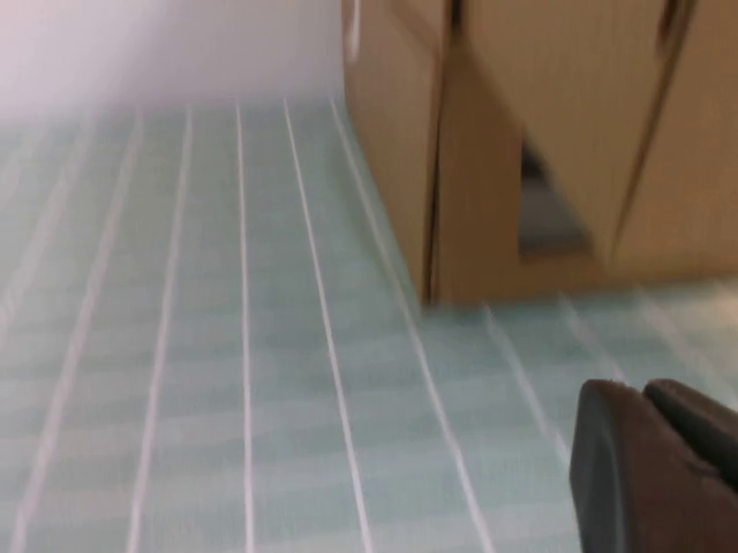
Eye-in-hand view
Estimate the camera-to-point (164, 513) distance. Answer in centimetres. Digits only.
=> 30.1
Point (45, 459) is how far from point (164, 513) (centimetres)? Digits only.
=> 7.0
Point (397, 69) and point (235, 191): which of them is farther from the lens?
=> point (235, 191)
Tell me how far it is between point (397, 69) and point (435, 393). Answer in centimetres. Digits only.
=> 20.4
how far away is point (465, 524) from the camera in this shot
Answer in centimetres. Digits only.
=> 29.2
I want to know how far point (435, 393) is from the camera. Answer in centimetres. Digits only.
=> 35.8
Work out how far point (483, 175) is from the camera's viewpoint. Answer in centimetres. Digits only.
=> 37.7
